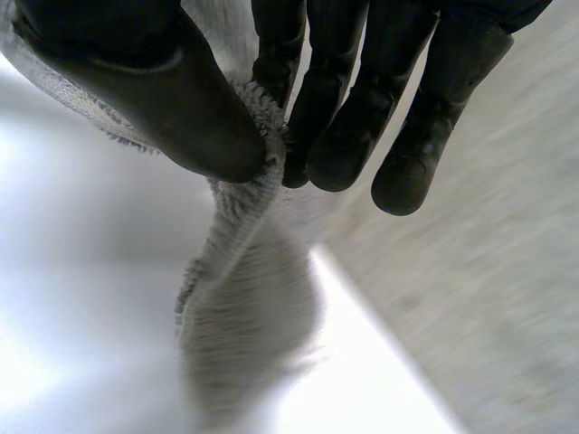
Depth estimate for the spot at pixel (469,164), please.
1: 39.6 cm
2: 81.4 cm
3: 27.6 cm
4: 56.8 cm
4
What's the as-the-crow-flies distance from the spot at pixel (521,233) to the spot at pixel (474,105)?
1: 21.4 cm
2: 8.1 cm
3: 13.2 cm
1
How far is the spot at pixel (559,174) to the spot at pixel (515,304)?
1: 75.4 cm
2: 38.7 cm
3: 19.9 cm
3
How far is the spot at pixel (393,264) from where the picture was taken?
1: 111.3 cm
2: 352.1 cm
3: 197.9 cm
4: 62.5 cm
4
